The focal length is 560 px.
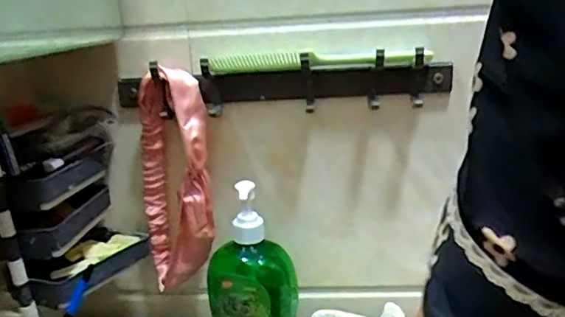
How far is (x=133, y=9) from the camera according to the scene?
52.8cm

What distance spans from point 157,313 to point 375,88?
14.09 inches

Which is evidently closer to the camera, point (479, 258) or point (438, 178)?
point (479, 258)

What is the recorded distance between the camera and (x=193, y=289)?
64.8 centimetres

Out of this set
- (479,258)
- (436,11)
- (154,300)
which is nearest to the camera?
(479,258)

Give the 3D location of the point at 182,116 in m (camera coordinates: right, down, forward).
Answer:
(-0.097, -0.041, 0.543)

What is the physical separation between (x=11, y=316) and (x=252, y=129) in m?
0.28

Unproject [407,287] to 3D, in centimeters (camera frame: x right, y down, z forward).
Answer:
(14.0, 14.5, 62.6)

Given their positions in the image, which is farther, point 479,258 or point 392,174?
point 392,174

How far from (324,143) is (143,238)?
0.22 m

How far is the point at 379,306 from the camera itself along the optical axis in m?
0.63

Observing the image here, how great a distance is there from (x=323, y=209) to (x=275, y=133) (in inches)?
4.04

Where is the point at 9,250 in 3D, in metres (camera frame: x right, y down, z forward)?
(-0.236, 0.079, 0.483)

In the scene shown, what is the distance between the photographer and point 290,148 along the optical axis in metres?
0.58

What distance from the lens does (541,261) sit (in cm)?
23.1

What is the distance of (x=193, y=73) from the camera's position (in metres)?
0.56

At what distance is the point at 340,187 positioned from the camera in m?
0.60

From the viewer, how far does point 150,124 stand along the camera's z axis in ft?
1.85

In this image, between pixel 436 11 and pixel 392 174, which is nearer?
pixel 436 11

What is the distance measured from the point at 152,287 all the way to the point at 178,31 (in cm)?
29.7

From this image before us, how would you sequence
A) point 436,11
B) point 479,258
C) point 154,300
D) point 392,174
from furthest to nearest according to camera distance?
point 154,300, point 392,174, point 436,11, point 479,258

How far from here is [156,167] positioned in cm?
59.3
